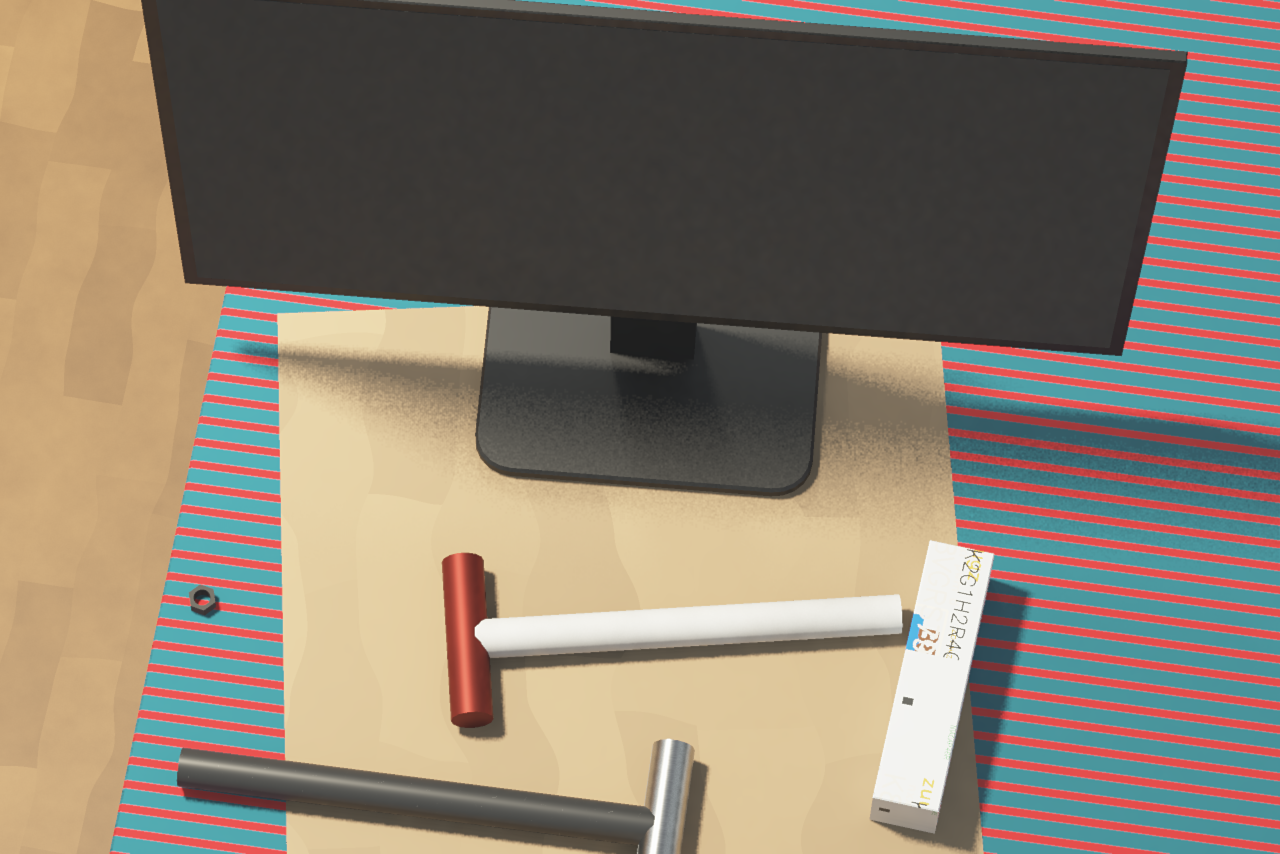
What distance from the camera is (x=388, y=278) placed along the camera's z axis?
10.182ft

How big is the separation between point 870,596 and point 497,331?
0.308 meters

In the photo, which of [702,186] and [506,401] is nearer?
[702,186]

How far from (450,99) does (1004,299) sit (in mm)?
398

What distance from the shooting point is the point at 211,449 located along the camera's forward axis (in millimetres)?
3172

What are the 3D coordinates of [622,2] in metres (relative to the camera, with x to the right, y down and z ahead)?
(-0.012, -0.289, 3.323)

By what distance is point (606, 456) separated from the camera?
3.162 meters

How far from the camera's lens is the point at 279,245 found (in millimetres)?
3075

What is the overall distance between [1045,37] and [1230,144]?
5.78 inches

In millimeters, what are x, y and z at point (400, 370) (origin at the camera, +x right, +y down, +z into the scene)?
(-157, -37, 3199)

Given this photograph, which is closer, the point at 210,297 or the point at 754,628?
the point at 754,628

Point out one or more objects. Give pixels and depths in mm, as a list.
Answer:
- hammer (624, 630): 3093 mm

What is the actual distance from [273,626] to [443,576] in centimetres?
11.3

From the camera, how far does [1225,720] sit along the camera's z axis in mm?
3097

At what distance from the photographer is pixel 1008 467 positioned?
3.173m

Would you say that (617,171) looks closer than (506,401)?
Yes

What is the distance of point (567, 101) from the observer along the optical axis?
9.452 ft

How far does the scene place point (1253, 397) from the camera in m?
3.198
